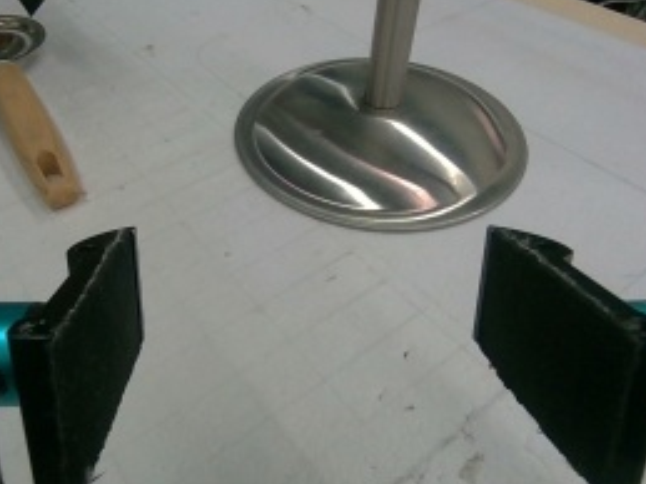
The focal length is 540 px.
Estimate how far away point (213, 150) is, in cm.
27.6
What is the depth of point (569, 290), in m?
0.08
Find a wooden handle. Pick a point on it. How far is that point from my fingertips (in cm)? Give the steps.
Where the fingertips would meet: at (296, 275), depth ≈ 11.2 cm
Wooden handle: at (21, 113), depth ≈ 27.4 cm
Forward = object depth - fingertip depth = 27.4 - 11.2 = 16.2 cm
Right of the fingertips ≈ -12.6 cm
Down from the fingertips ≈ -7.2 cm
Straight-line distance = √(forward² + right² + down²) = √(16.2² + (-12.6)² + (-7.2)²) = 21.7 cm
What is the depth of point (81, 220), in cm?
24.4
